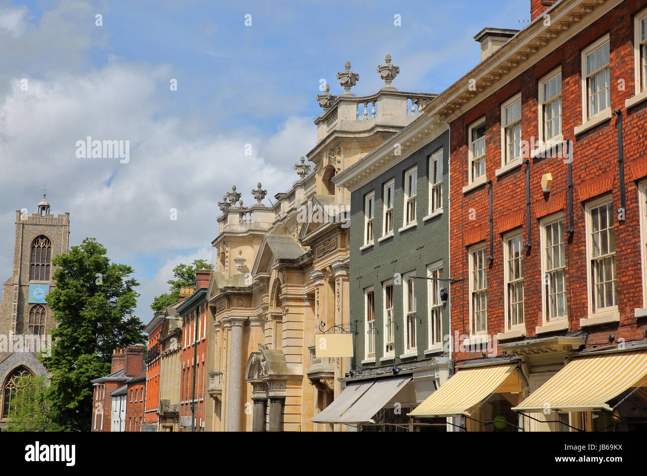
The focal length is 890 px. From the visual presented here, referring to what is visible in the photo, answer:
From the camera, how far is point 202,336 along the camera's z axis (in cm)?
5709

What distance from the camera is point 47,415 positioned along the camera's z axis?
78312 mm

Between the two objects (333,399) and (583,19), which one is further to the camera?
(333,399)

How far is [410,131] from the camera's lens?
25.7 m

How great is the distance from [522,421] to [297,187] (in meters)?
23.2

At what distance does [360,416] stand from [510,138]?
9.33m

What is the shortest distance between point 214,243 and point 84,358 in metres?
21.5

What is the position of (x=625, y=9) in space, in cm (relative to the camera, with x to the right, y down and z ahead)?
(546, -413, 1603)

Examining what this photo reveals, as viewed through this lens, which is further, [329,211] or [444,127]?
[329,211]

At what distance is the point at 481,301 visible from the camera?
2150 cm

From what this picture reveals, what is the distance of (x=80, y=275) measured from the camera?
73562 mm

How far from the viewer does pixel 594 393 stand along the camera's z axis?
1448 centimetres

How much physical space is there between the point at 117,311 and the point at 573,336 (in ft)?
199

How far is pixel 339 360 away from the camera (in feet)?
105

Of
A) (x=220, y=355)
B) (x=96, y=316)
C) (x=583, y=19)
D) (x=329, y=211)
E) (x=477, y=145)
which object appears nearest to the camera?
(x=583, y=19)

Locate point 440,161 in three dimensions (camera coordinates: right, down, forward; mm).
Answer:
(3224, -2124, 24516)

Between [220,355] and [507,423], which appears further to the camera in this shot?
[220,355]

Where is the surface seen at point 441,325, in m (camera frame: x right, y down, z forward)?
(3.11, 2.32, 23.47)

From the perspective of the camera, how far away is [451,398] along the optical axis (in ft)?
66.0

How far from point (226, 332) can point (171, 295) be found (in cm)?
2929

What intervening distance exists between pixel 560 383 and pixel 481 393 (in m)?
3.18

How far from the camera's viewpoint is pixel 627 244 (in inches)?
606

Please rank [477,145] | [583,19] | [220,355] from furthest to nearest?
[220,355]
[477,145]
[583,19]
